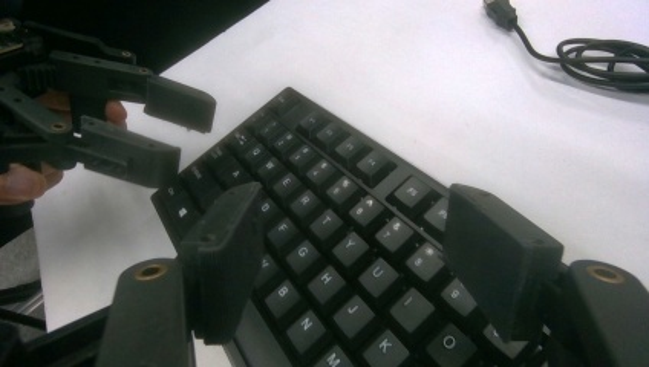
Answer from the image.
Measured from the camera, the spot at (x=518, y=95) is 0.21 m away.
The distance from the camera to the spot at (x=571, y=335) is 0.06 m.
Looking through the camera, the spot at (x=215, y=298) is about 0.07 m away.
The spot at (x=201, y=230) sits 0.07 m from the camera.
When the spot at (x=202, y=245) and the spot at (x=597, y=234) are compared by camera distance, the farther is the spot at (x=597, y=234).
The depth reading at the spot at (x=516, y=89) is 0.21 m.
